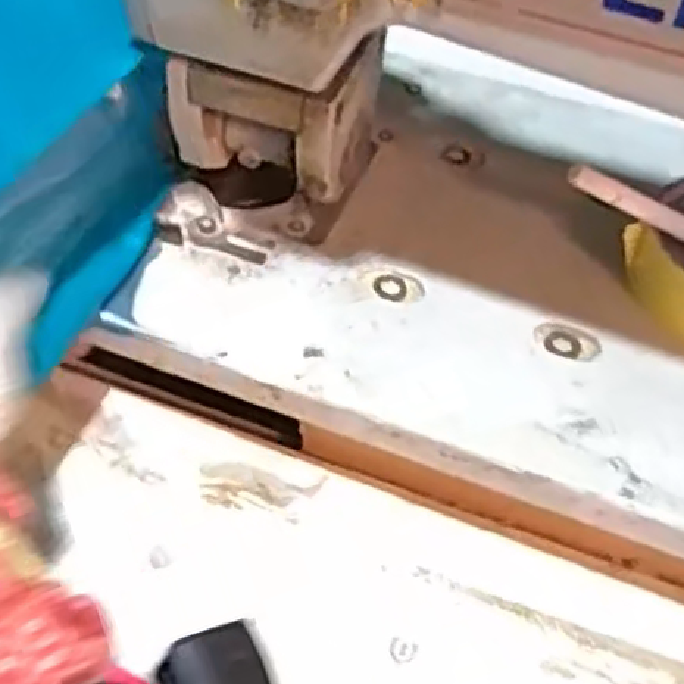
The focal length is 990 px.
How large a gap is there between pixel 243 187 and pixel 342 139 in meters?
0.064

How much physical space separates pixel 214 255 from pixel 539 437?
0.514 feet

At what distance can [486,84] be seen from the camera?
529 mm

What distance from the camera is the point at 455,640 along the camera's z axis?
1.250 ft

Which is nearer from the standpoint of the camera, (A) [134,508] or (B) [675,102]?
(B) [675,102]

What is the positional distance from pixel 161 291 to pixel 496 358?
0.141 m

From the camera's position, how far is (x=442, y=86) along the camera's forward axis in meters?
0.532

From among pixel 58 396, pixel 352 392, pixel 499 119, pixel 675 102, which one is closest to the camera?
pixel 675 102

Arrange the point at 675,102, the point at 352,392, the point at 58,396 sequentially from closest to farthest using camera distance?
1. the point at 675,102
2. the point at 352,392
3. the point at 58,396

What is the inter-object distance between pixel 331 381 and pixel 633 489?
0.388 feet

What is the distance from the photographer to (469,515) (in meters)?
0.415

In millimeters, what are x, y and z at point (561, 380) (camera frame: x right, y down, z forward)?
(86, 16, 400)

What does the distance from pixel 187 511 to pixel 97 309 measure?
9.1 centimetres

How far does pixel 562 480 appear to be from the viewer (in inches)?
14.57

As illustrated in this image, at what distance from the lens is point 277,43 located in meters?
0.356

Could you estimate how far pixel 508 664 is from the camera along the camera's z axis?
37.7 centimetres

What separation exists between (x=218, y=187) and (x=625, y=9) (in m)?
0.208

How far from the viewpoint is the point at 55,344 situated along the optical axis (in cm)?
37.4

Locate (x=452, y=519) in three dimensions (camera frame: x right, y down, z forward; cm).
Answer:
(4.5, 7.4, 41.2)

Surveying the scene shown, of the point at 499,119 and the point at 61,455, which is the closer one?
the point at 61,455

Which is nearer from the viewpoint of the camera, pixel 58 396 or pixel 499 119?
pixel 58 396

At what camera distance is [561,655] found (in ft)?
1.250

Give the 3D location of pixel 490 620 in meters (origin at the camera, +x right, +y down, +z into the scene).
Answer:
(0.057, 0.109, 0.388)
